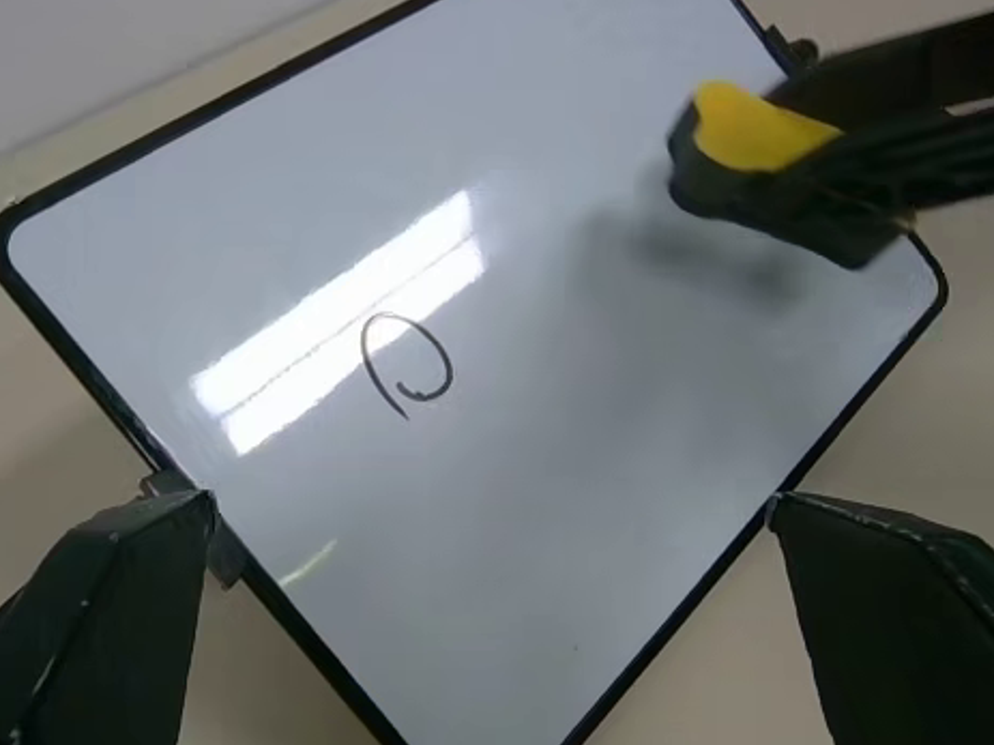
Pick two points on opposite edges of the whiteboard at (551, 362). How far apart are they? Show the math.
Actual span ≈ 19.5 cm
Edges: (304, 62), (720, 568)
Apparent span = √((720 − 304)² + (568 − 62)²) = 655 px
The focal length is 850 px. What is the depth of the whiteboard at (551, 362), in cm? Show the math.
Depth = focal length × actual span / apparent span = 850 × 19.5 / 655 = 25.3 cm
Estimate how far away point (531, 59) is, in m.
0.275
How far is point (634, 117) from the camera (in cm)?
28.7
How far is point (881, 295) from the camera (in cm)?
31.2
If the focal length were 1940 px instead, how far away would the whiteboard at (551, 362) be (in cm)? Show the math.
Depth = focal length × actual span / apparent span = 1940 × 19.5 / 655 = 57.8 cm
